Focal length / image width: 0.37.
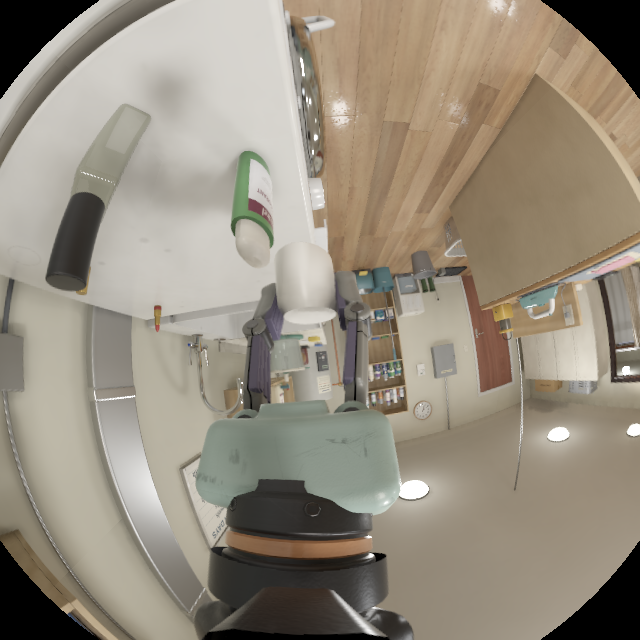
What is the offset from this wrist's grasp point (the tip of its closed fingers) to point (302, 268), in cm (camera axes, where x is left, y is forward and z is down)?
(0.2, -2.5, -1.4)

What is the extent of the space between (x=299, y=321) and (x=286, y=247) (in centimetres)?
4.8

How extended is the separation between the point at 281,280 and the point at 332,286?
2.6 centimetres

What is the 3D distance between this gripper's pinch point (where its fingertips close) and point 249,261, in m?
0.06

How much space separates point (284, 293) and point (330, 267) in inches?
1.23

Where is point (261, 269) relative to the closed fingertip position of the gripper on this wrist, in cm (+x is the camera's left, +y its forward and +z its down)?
(10.0, 28.0, -8.2)

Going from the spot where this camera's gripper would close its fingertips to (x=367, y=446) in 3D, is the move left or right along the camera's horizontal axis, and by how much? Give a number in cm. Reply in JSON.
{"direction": "right", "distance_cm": 1.7}

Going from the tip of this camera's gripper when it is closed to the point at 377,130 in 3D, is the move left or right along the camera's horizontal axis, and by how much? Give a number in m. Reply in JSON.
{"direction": "right", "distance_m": 0.289}

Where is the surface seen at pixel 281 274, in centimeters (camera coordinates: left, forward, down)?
(1.8, 10.8, -2.2)

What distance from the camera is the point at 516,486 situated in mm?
1128

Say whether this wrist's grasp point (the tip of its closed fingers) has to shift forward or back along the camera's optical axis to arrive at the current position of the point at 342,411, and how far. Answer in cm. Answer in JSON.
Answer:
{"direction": "back", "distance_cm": 6.3}

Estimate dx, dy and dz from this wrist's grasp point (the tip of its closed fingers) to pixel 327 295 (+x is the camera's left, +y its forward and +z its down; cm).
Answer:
(-1.0, -1.9, -0.2)

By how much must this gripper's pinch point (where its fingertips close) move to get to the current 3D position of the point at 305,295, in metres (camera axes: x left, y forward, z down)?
(0.000, -0.026, -0.001)

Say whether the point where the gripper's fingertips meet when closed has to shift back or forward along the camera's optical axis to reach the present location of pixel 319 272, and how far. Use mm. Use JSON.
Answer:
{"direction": "back", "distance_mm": 20}

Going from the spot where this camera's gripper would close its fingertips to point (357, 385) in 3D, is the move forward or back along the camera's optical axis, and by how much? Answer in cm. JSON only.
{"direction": "back", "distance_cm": 5.3}

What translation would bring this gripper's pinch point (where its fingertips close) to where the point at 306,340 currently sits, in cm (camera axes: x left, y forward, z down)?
(9.4, 159.9, 16.2)

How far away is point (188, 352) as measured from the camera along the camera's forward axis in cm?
92.6

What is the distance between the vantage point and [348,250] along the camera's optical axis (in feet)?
7.39

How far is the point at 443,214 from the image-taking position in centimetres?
165.0

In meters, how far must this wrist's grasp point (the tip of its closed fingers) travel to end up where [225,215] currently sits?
0.19
